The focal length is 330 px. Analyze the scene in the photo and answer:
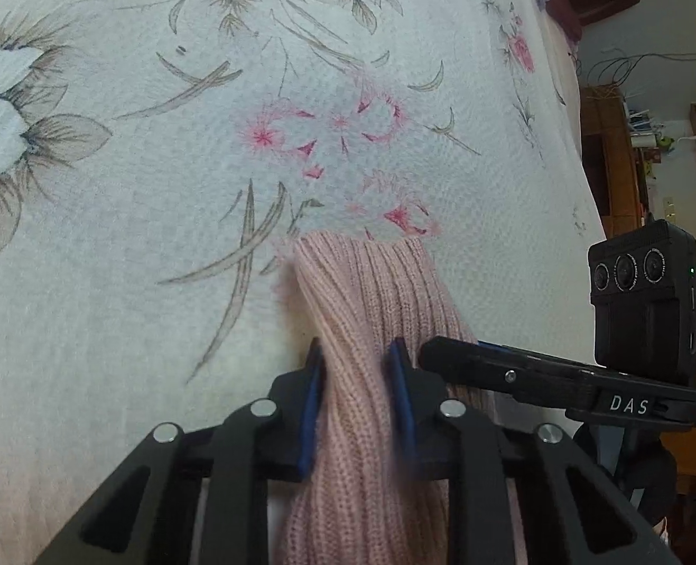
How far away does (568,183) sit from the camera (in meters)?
0.40

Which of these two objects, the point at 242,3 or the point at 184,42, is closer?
the point at 184,42

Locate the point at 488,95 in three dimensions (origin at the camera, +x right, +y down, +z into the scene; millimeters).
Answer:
(145, -194, 275)

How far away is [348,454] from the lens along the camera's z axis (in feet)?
0.29

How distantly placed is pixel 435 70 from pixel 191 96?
0.21m

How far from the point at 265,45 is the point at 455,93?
176mm

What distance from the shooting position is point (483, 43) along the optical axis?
28.1cm

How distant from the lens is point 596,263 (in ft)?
0.56

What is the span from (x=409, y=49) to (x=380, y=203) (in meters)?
0.16

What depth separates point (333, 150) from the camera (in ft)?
0.53

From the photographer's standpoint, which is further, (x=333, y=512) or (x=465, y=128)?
(x=465, y=128)

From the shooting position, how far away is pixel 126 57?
0.09m

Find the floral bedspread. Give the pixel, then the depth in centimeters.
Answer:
(145, 161), 10.3 centimeters

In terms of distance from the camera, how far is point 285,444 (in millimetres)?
72

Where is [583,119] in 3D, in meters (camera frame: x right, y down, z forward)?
(1.481, -1.023, 1.457)

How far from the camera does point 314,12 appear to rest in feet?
0.55

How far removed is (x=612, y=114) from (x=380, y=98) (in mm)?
2160

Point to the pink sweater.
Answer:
(383, 304)

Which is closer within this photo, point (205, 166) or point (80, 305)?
point (80, 305)
